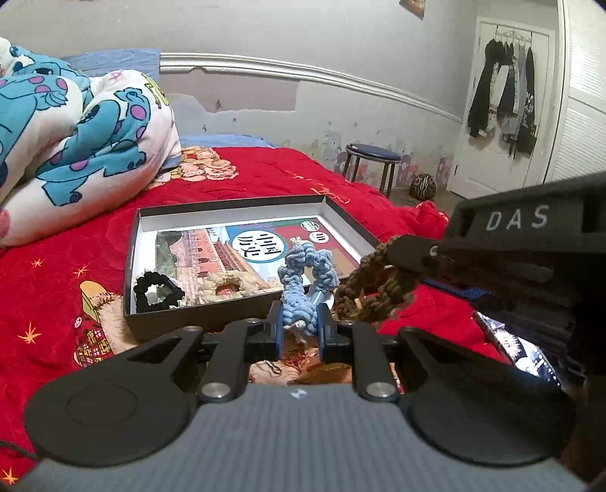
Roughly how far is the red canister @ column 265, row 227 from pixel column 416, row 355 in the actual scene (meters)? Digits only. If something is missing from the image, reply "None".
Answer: None
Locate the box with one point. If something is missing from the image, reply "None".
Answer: column 131, row 265
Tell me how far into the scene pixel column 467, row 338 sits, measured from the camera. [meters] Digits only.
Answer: 0.266
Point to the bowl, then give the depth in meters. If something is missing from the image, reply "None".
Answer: None
